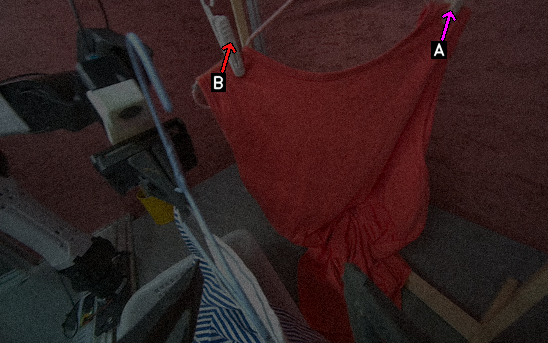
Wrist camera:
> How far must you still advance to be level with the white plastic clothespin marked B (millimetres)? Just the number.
182
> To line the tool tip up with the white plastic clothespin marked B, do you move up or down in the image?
up
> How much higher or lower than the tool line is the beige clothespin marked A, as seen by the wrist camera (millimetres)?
148 up
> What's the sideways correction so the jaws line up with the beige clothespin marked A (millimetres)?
242 to the right
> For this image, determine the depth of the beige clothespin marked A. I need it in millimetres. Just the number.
260
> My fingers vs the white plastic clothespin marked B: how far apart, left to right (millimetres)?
46 to the left
